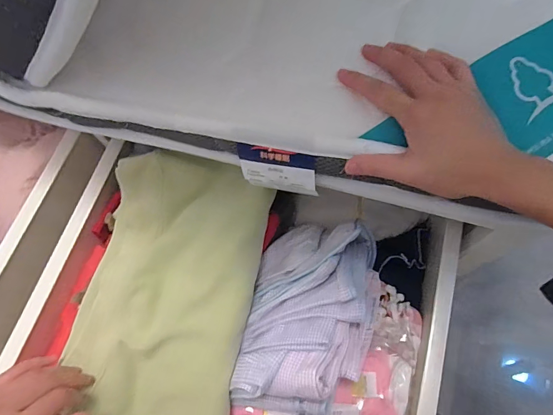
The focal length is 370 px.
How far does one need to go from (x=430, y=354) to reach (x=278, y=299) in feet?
0.568

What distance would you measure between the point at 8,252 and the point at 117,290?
0.142 meters

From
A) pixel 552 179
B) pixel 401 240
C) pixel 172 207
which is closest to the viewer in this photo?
pixel 552 179

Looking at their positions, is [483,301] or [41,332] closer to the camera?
[41,332]

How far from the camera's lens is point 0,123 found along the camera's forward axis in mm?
556

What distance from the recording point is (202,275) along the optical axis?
0.394m

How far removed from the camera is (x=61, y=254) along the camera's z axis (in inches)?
17.79

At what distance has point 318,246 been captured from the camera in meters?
0.436

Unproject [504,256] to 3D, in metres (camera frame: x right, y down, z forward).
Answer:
(0.435, 0.094, 0.665)

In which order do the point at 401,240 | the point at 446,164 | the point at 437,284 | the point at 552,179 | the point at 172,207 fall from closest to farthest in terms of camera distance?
the point at 552,179 → the point at 446,164 → the point at 437,284 → the point at 172,207 → the point at 401,240

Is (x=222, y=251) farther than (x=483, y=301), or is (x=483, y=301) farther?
(x=483, y=301)

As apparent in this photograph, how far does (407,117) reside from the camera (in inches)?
11.20

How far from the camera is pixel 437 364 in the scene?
0.370m

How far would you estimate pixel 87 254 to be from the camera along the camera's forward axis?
47.0 cm

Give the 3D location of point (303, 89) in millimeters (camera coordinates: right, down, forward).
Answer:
(25, -104, 329)

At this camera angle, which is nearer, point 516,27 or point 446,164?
point 446,164

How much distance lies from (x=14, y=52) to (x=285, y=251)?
30.6 cm

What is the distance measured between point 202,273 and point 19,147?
34.5 cm

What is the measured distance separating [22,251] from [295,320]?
332 mm

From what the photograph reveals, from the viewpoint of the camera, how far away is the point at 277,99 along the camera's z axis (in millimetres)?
331

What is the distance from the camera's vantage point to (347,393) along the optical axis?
1.293 feet

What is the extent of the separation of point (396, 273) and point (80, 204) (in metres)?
0.409

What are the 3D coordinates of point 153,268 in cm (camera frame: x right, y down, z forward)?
(-13.6, 6.9, 42.2)
